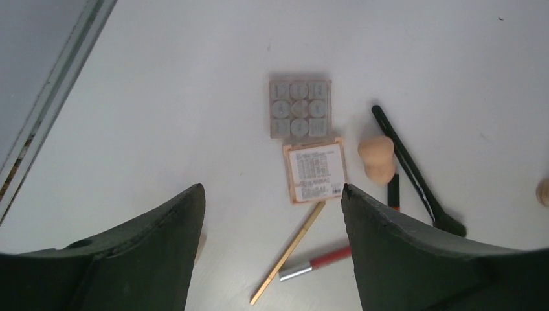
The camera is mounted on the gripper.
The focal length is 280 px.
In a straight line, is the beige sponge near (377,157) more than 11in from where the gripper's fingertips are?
No.
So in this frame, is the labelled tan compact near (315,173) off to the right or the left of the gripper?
right
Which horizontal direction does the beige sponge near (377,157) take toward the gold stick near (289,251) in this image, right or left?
left
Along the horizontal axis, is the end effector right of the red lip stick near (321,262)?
No.
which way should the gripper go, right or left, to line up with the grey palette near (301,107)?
right
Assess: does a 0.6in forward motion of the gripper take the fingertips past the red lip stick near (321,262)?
No.
